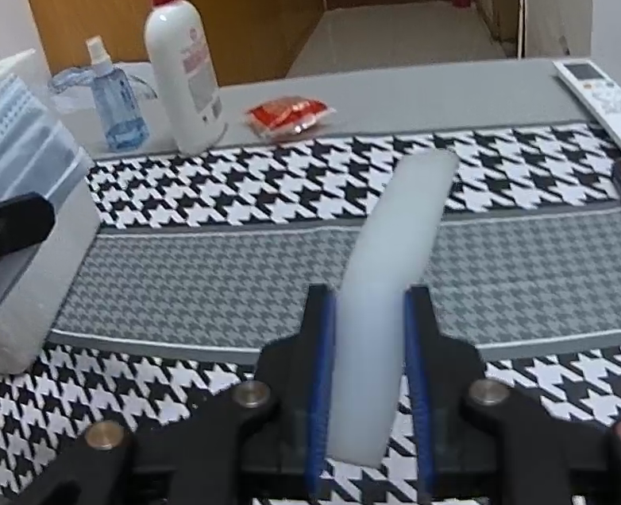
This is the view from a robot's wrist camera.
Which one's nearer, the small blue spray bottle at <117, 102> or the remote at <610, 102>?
remote
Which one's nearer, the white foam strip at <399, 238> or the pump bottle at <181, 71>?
white foam strip
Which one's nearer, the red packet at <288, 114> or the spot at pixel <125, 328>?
spot at pixel <125, 328>
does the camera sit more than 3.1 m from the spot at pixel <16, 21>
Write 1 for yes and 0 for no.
0
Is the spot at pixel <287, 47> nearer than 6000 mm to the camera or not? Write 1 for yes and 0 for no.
1
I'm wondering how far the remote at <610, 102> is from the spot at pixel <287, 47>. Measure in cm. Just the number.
253.1
